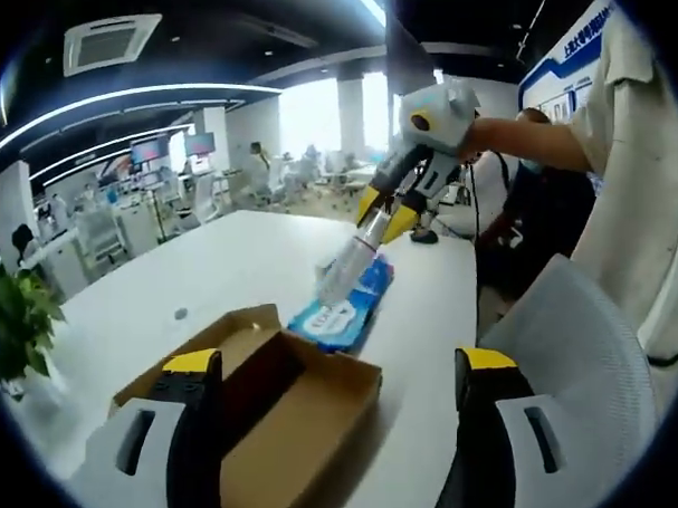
From the lens, the brown cardboard shoe box at (x=292, y=412) is about 0.9 ft away.
From the lens, the point at (x=326, y=95) is about 14.5 ft away.
From the lens, the point at (x=414, y=418) is about 0.8 ft away.
From the lens, the point at (x=182, y=197) is about 12.9 ft away.
From the lens, the point at (x=190, y=89) is about 10.7 ft away.
From the lens, the point at (x=211, y=327) is about 1.2 ft away.
From where the picture was taken, the point at (x=199, y=194) is about 7.1 ft away.
